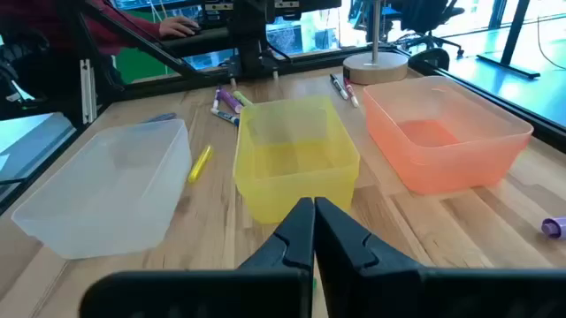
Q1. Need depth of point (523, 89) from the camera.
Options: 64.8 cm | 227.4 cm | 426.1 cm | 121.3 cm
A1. 227.4 cm

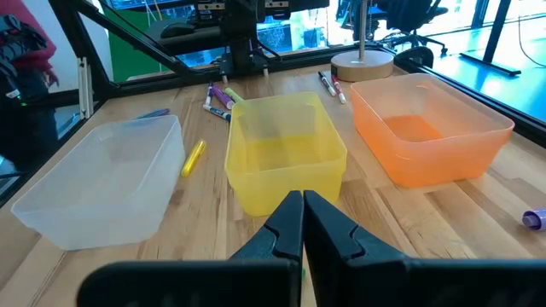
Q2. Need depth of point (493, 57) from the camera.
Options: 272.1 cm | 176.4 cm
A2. 272.1 cm

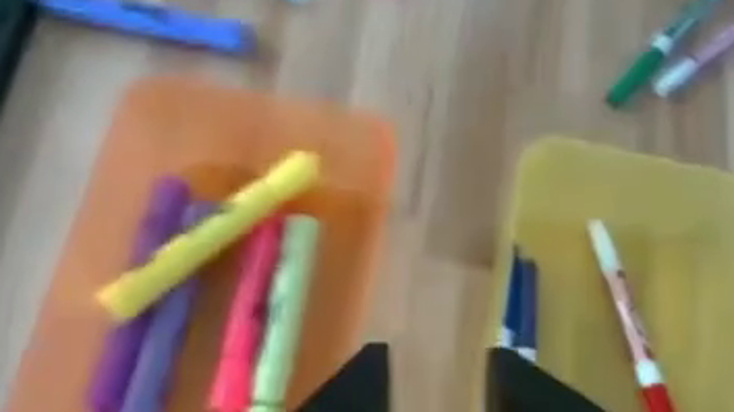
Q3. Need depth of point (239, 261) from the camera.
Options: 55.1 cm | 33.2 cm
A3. 33.2 cm

